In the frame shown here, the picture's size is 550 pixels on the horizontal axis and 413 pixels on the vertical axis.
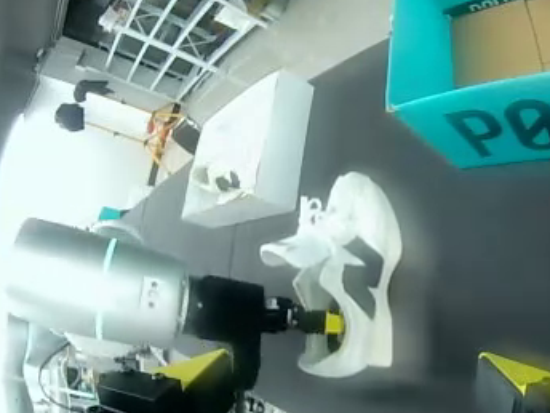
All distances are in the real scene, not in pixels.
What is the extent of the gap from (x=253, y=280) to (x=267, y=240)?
0.309 feet

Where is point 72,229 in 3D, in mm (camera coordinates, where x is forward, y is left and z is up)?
(288, 201, -17)

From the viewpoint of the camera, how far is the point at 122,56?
4.473 meters

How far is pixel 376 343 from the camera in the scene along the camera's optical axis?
0.397 meters

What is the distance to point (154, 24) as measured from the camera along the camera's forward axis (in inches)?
149.51

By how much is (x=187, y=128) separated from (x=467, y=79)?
1187 mm

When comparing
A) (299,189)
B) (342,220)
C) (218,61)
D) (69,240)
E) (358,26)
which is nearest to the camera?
(69,240)

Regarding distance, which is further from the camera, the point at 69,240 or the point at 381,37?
the point at 381,37

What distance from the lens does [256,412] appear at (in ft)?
5.792

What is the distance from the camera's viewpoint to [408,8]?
1.204 feet

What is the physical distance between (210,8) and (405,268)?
13.614 feet

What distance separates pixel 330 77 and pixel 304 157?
190 mm

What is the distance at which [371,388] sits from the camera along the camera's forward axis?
41.3 centimetres

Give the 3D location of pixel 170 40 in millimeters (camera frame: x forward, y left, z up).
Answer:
(3992, 1504, 2173)

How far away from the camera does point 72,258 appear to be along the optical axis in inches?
10.39

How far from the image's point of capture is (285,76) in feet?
2.196

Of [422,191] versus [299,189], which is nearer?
[422,191]

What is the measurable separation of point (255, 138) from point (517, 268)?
640mm

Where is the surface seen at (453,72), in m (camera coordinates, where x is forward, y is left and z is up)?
(0.423, -0.251, 0.207)

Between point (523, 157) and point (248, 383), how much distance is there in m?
0.401

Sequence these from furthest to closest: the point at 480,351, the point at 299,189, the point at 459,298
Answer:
the point at 299,189 → the point at 459,298 → the point at 480,351

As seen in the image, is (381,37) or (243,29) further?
(243,29)

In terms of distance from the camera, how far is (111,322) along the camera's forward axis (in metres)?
0.272
